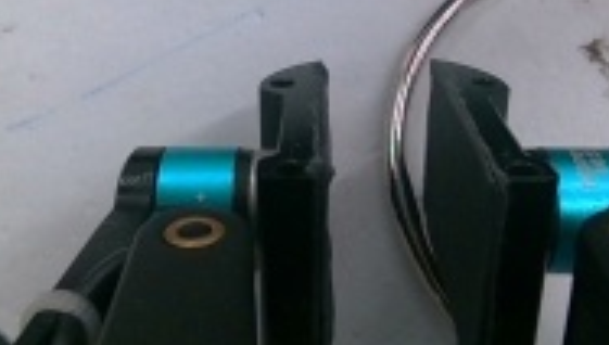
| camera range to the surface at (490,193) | 7.5 centimeters |
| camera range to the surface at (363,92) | 11.9 centimeters |
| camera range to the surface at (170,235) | 7.1 centimeters |
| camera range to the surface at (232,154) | 8.3 centimeters |
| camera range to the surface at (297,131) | 8.1 centimeters |
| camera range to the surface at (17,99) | 11.8 centimeters |
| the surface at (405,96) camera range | 11.8 centimeters |
